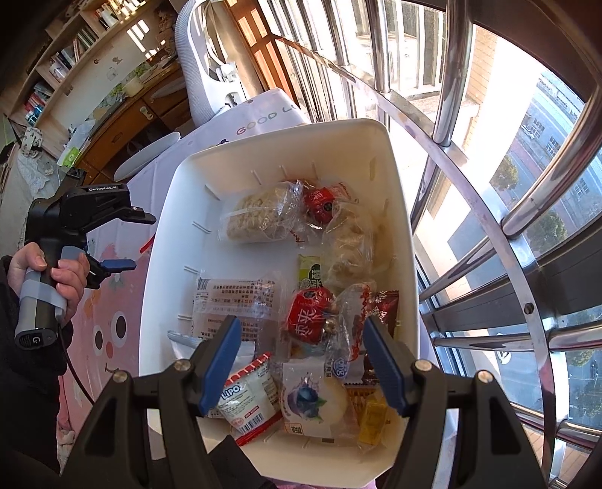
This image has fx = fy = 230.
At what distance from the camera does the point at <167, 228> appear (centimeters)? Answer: 22.6
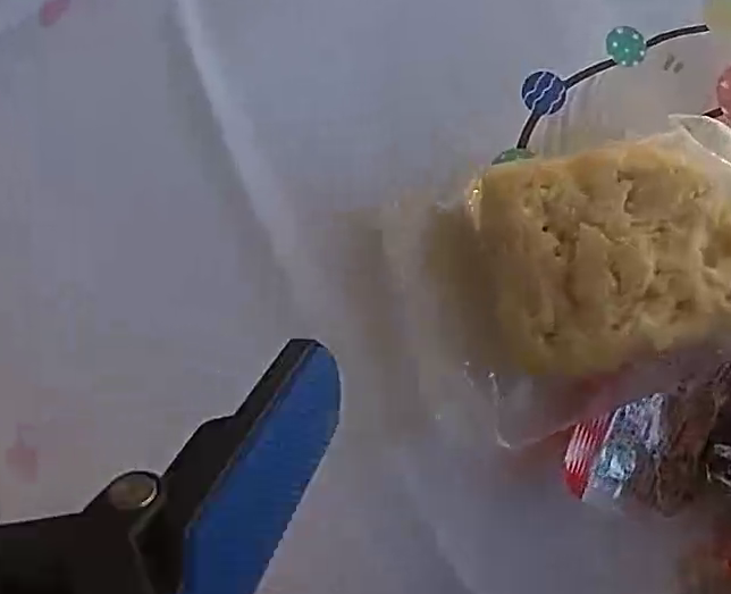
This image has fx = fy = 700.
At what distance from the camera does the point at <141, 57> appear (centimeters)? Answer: 19.3
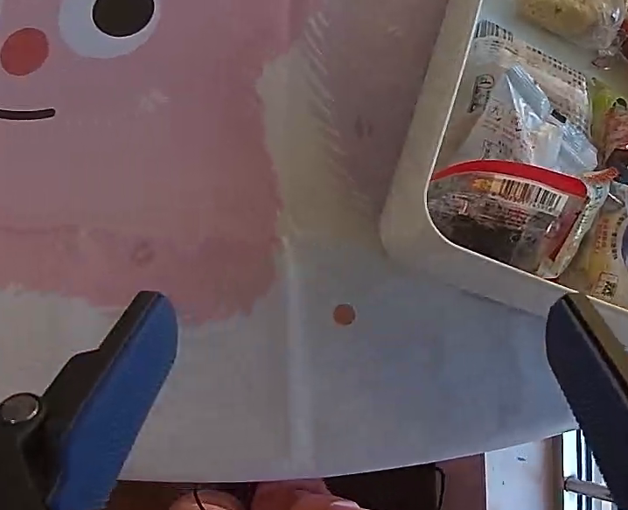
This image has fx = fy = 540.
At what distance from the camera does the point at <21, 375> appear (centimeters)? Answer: 27.7
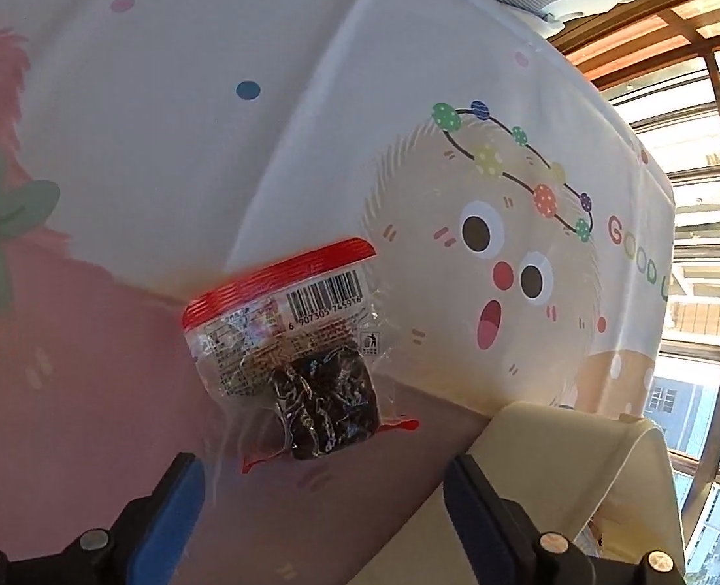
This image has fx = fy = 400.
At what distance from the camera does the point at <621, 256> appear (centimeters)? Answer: 25.0
